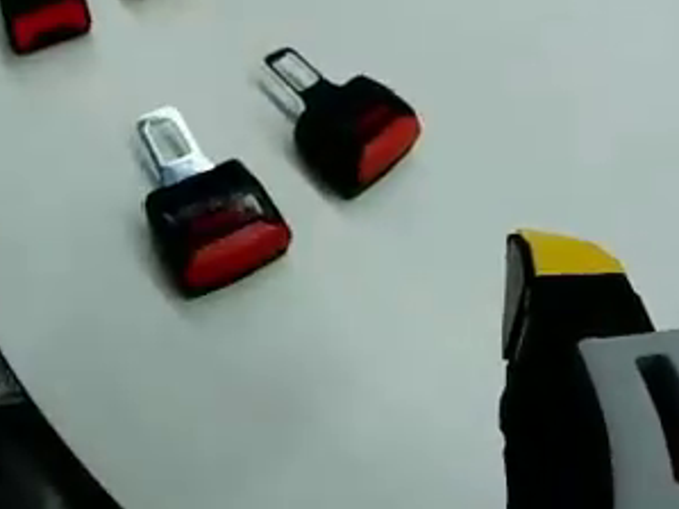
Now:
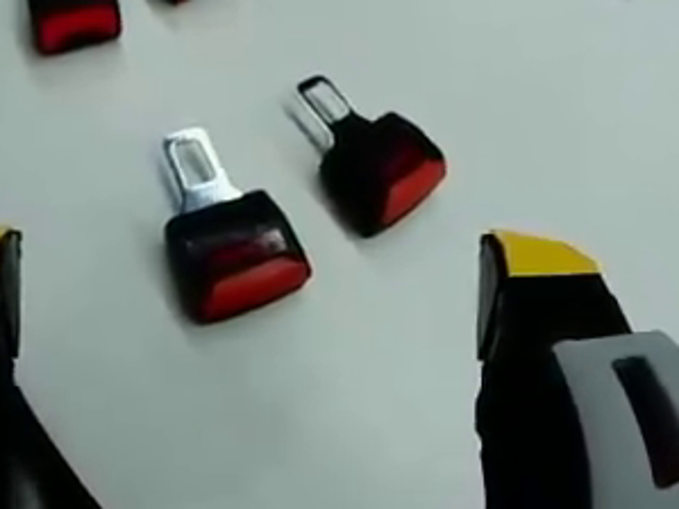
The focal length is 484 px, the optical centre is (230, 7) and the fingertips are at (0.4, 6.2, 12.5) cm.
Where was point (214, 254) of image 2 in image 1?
[193, 225]
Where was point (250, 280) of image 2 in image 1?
[232, 247]
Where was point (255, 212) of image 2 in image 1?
[230, 180]
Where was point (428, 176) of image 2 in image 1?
[401, 133]
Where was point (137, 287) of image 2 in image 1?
[122, 264]
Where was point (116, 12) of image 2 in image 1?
[85, 7]
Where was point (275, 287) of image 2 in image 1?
[258, 252]
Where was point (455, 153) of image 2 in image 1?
[429, 111]
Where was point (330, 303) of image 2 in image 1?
[313, 263]
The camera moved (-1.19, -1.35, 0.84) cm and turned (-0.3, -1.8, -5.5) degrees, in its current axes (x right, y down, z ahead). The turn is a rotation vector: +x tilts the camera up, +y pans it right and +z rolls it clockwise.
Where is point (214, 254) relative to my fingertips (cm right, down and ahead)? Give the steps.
Same point in image 1: (193, 225)
Lens distortion: too large to triangulate
Depth by eye ~ 17.4 cm
Right of the camera ~ -0.6 cm
Down from the camera ~ 9.8 cm
Offset = (right, down, depth) - fingertips = (-0.6, 9.8, 17.4) - (0.4, 6.2, 12.5) = (-1.0, 3.6, 4.9) cm
Is that point where the fingertips would close? no
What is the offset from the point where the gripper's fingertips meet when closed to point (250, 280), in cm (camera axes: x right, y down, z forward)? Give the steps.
Same point in image 1: (232, 247)
Lens distortion: too large to triangulate
Depth by eye ~ 17.2 cm
Right of the camera ~ 0.8 cm
Down from the camera ~ 11.0 cm
Offset = (right, down, depth) - fingertips = (0.8, 11.0, 17.2) - (0.4, 6.2, 12.5) = (0.4, 4.8, 4.7) cm
Is that point where the fingertips would close? no
